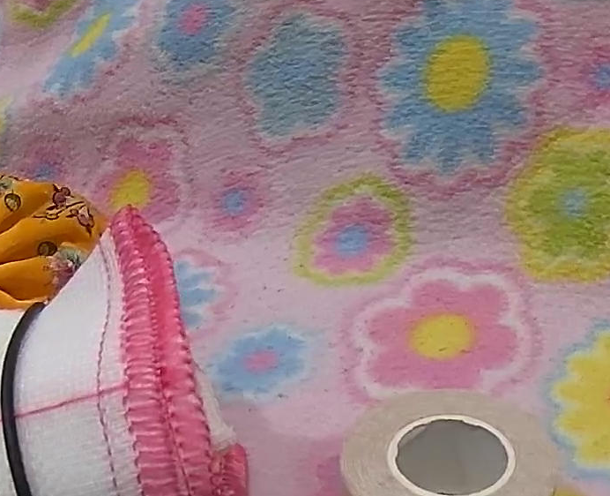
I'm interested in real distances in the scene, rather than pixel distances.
[request] What distance separates pixel (172, 317) from pixel (248, 394)?
[reply] They're about 7.0 cm apart.
[request] Say the depth of pixel (577, 16).
[reply] It's roughly 22.1 cm from the lens.
[request] At what distance from the camera does pixel (299, 104) appear?
[reply] That's 26.9 cm.
[request] Depth comparison between pixel (475, 194) and pixel (34, 309): which is farther?
[reply] pixel (475, 194)
